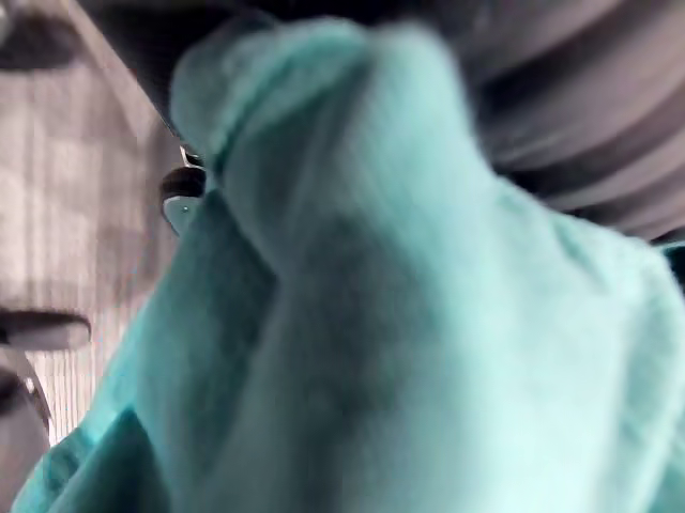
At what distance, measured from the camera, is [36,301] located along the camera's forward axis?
47.6 cm

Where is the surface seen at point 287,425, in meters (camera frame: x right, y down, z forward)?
(-0.010, 0.024, 0.049)

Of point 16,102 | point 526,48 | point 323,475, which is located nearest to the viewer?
point 323,475

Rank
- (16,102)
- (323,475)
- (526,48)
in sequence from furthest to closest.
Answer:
1. (16,102)
2. (526,48)
3. (323,475)

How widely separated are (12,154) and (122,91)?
163mm

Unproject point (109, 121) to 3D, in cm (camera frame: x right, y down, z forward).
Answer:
(-34.6, -20.9, 46.3)

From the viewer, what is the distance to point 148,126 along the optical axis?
488 mm

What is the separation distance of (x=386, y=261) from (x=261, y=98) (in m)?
0.041

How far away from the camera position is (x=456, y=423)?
4.6cm

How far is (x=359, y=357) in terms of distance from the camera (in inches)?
1.82

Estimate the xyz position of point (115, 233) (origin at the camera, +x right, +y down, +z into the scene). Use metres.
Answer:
(-0.367, -0.052, 0.503)

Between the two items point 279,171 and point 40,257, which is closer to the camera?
point 279,171

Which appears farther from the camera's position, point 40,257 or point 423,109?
point 40,257

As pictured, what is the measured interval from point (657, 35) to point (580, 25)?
0.021 m

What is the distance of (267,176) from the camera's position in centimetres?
6.0

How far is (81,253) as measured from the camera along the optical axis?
1.603 ft

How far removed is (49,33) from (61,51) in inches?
0.89

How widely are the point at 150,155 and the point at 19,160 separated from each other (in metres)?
0.153

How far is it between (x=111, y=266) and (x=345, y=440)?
60.4cm

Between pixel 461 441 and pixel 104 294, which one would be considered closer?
pixel 461 441

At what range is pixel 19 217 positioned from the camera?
1.438ft

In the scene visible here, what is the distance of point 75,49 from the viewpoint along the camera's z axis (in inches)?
16.72

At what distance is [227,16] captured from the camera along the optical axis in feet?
0.210
